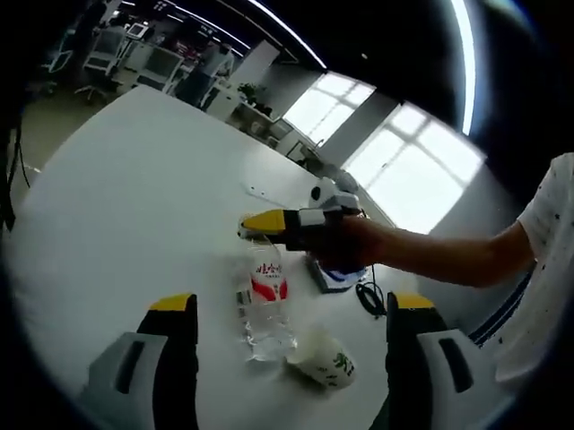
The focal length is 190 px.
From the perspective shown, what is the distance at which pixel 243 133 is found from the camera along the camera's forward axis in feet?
3.025

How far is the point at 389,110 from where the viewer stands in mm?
2621

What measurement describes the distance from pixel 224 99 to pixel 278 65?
4145mm

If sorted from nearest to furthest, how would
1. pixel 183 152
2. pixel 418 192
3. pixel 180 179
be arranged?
1. pixel 180 179
2. pixel 183 152
3. pixel 418 192

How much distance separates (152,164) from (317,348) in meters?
0.395

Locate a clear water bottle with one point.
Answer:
[266, 300]

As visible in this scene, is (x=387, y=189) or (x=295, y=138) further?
(x=295, y=138)

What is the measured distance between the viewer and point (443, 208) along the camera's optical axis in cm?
193.6

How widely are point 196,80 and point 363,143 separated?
2.778 metres

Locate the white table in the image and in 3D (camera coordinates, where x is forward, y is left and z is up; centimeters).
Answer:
(134, 198), at (20.2, 22.7, 2.1)

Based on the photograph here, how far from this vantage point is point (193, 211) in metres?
0.281

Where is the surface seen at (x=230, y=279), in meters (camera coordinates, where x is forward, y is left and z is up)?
(0.240, 0.085, -0.093)

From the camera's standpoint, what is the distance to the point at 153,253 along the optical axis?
0.178 meters

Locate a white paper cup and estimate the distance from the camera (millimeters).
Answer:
[325,358], 163 millimeters

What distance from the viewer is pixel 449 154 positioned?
1.936m

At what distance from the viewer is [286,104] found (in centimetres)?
442.6

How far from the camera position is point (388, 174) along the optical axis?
8.438 ft

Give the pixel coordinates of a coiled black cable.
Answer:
[369,300]

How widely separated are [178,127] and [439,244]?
69.2 cm

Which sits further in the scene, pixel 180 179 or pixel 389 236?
pixel 180 179

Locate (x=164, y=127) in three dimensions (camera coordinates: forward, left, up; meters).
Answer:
(0.394, 0.352, 0.236)
